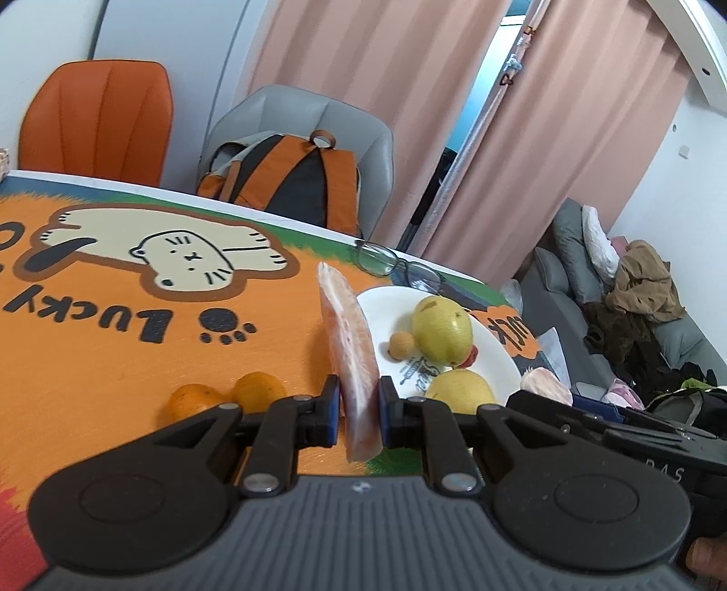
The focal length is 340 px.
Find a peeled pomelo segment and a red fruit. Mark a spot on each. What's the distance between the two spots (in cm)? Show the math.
Peeled pomelo segment: at (352, 353), depth ≈ 13.8 cm
Red fruit: at (473, 353), depth ≈ 35.2 cm
Offset in the image plane ≈ 13.1 cm
Depth offset = 35.2 - 13.8 = 21.4 cm
Total distance = √(offset in the image plane² + depth offset²) = √(13.1² + 21.4²) = 25.1 cm
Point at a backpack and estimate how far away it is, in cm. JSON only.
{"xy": [284, 175], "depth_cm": 66.7}
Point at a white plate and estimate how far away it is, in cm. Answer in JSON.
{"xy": [387, 306], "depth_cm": 35.6}
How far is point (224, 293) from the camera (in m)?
0.32
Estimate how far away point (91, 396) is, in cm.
17.9
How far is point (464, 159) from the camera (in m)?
1.49
